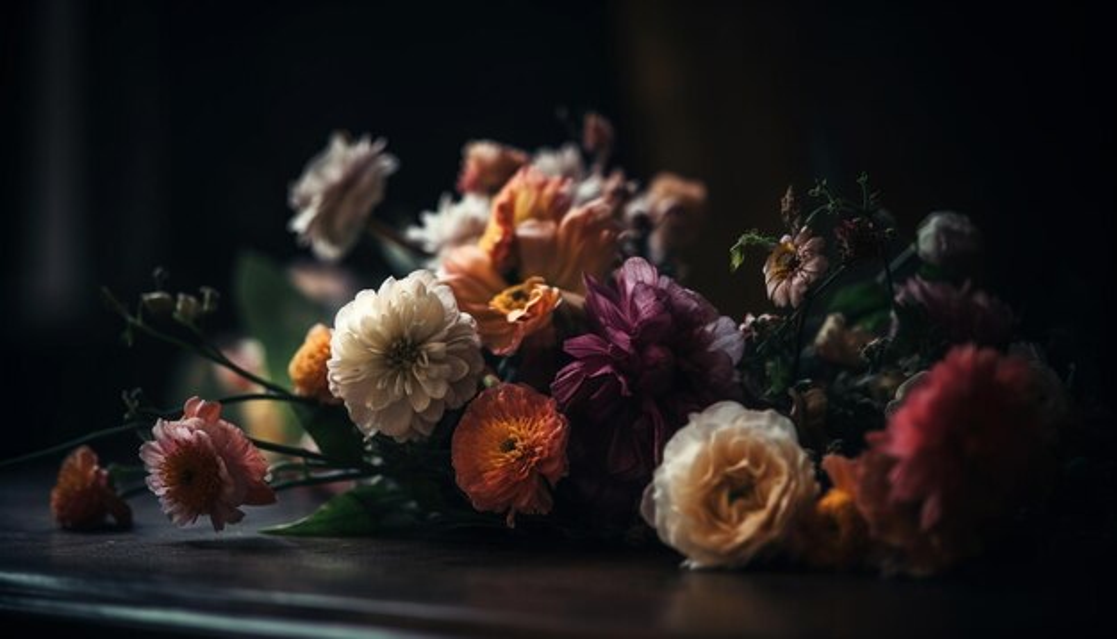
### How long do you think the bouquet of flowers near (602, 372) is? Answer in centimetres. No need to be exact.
44

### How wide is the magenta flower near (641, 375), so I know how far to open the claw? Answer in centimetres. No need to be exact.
11

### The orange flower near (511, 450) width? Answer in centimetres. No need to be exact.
6

